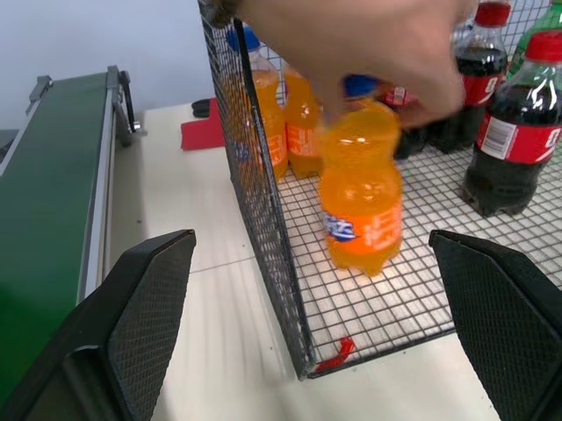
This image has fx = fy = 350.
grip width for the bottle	58 millimeters
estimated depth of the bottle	237 millimeters
